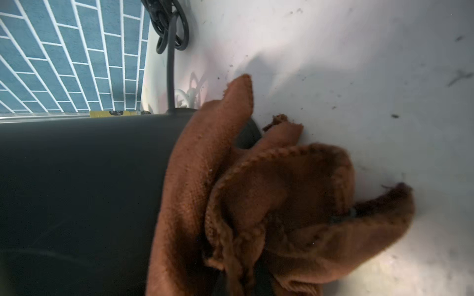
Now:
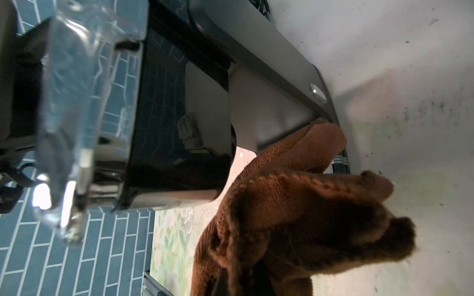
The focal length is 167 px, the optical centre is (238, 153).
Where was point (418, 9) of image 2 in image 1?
[413, 40]
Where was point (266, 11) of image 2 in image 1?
[178, 12]
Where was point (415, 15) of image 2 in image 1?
[407, 54]
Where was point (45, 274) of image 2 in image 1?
out of view
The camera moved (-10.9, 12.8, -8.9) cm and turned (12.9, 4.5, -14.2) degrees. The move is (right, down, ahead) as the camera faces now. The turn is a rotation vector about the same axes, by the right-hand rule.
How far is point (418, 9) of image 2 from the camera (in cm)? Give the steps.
Same point in image 1: (413, 40)
Lens distortion: small, but non-square pixels can throw off triangulation
Estimated depth ≈ 16.9 cm
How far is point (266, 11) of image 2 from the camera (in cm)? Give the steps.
Same point in image 1: (178, 12)
Lens distortion: small, but non-square pixels can throw off triangulation
Estimated depth ≈ 32.3 cm
